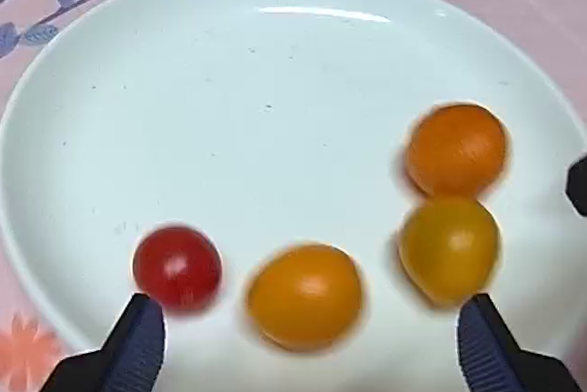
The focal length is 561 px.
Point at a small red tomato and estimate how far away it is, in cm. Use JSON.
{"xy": [176, 267], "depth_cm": 17.3}
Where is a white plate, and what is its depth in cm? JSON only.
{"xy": [225, 75], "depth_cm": 27.4}
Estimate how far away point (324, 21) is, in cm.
30.8
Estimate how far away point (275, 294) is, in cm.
16.6
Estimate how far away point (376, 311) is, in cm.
20.1
